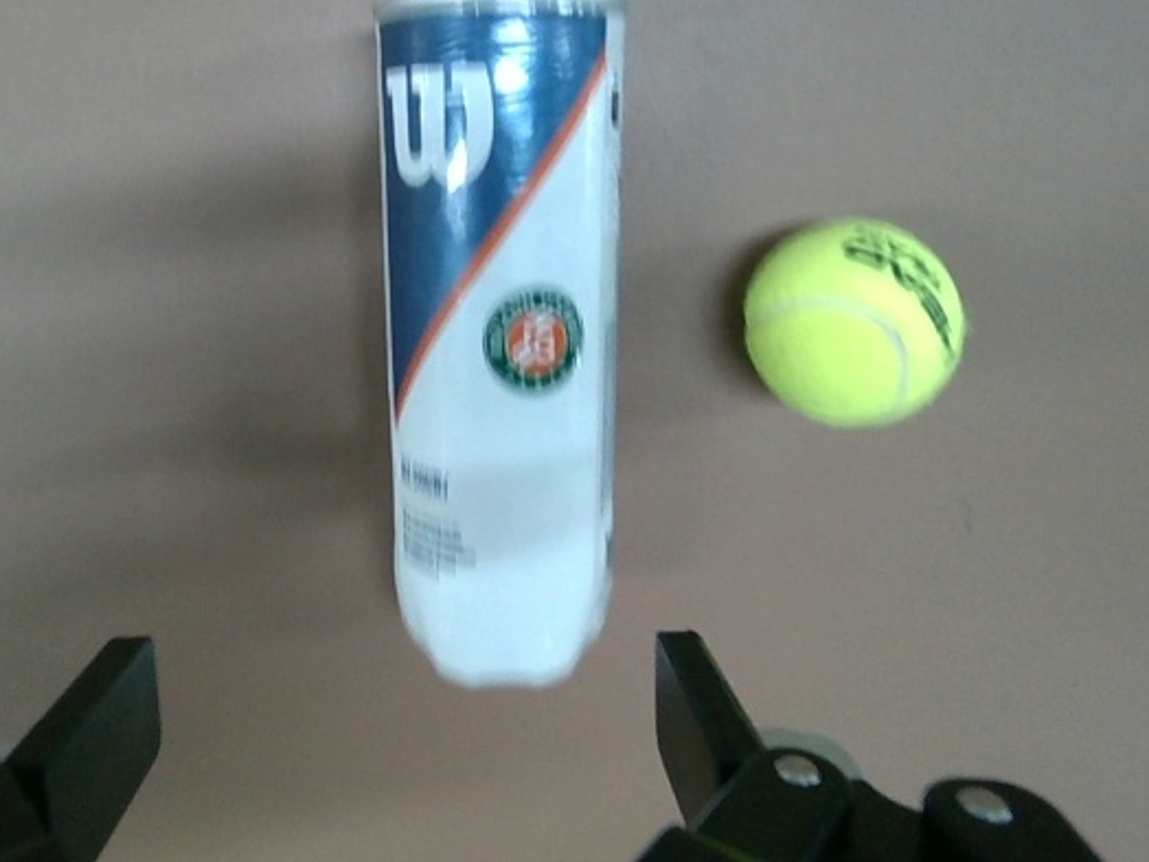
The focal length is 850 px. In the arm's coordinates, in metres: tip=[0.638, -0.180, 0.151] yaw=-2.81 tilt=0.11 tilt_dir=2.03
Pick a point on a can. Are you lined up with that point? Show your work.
Can: at (498, 71)
Going straight down, the gripper lands at: (419, 472)
Offset right in the image: about 0.023 m
Offset up in the image: about 0.114 m
Image right, in the arm's axes = (cos(yaw), sin(yaw)) = (cos(-2.81), sin(-2.81)) = (-0.946, -0.326)
Image up, in the arm's axes = (-sin(yaw), cos(yaw)) = (0.326, -0.946)
Move = offset right * image right + offset up * image up = 0.023 * (-0.946, -0.326) + 0.114 * (0.326, -0.946) = (0.015, -0.115) m
New position = tip + move = (0.638, -0.180) + (0.015, -0.115) = (0.653, -0.295) m
Length of the move = sqrt(0.015^2 + (-0.115)^2) = 0.116 m
Lined up (within 0.02 m)? 0.116 >= 0.02, so no
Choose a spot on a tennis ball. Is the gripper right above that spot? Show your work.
Tennis ball: at (856, 314)
Going straight down, the gripper lands at: (419, 472)
Offset right in the image: about 0.130 m
Offset up in the image: about 0.044 m
Image right, in the arm's axes = (cos(yaw), sin(yaw)) = (cos(-2.81), sin(-2.81)) = (-0.946, -0.326)
Image up, in the arm's axes = (-sin(yaw), cos(yaw)) = (0.326, -0.946)
Move = offset right * image right + offset up * image up = 0.130 * (-0.946, -0.326) + 0.044 * (0.326, -0.946) = (-0.109, -0.084) m
New position = tip + move = (0.638, -0.180) + (-0.109, -0.084) = (0.529, -0.264) m
Length of the move = sqrt((-0.109)^2 + (-0.084)^2) = 0.138 m
Lined up (within 0.02 m)? 0.138 >= 0.02, so no
